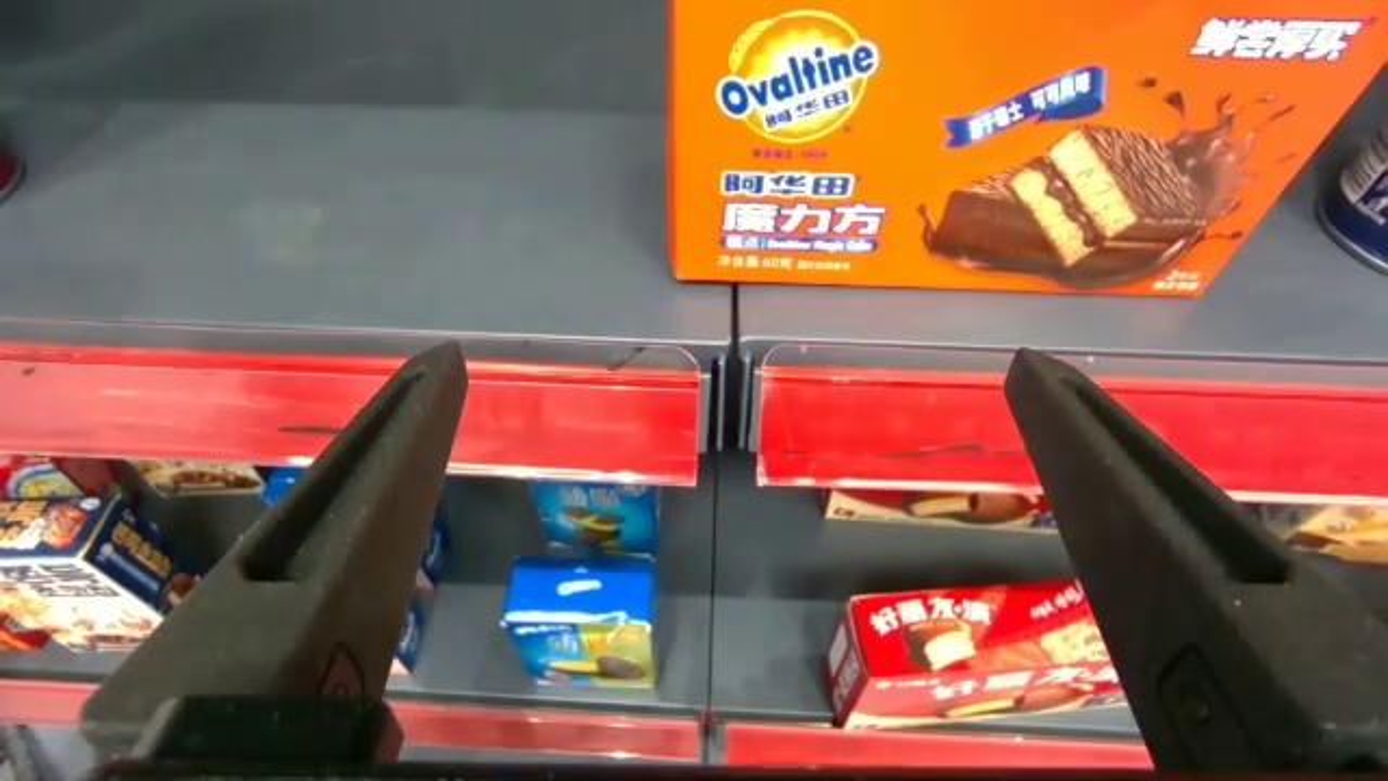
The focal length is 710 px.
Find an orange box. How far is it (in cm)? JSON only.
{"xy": [1013, 144], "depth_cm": 19.3}
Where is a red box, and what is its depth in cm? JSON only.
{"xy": [946, 654], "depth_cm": 45.6}
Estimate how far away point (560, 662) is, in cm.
50.2
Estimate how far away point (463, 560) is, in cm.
60.1
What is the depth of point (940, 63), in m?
0.177
